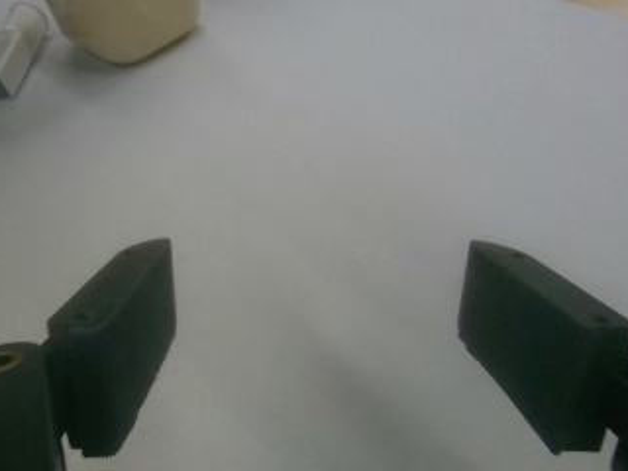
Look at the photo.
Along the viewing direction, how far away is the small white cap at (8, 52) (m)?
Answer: 0.264 m
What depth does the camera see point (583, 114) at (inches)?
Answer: 9.2 in
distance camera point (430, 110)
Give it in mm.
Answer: 241 mm
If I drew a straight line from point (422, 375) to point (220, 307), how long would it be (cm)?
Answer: 8.0 cm
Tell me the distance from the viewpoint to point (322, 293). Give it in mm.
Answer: 172 mm
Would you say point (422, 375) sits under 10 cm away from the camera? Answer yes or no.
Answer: no
